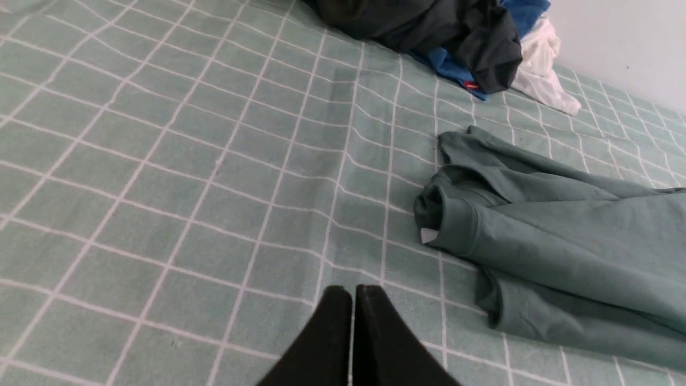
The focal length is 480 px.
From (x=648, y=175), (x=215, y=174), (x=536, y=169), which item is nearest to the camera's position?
(x=215, y=174)

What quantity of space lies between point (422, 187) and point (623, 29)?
52.4 centimetres

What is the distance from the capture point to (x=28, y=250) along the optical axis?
27.4 cm

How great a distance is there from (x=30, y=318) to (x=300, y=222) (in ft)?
0.564

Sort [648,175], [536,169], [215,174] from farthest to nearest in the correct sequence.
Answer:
[648,175] → [536,169] → [215,174]

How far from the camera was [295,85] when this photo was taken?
0.481 meters

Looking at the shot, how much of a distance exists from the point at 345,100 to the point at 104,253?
275mm

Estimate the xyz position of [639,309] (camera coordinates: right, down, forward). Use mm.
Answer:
(216, 81, 358)

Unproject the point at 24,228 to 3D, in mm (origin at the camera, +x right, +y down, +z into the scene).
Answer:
(-187, 17, 283)

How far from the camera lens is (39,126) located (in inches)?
13.29

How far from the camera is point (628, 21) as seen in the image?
0.725m

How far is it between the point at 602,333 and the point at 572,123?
0.362 m

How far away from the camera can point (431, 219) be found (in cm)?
38.5

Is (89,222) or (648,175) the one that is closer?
(89,222)

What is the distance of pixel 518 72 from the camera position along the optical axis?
644 millimetres

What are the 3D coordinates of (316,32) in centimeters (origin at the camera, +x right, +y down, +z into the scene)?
(-3.4, -19.4, 56.4)

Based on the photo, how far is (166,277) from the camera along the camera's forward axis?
29.2 centimetres

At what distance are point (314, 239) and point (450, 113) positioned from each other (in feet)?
0.878

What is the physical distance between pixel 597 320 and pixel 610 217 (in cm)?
11.8

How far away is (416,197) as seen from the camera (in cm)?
42.0

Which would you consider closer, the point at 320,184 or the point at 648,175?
the point at 320,184

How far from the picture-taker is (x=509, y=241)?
348 mm

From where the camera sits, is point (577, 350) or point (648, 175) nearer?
point (577, 350)
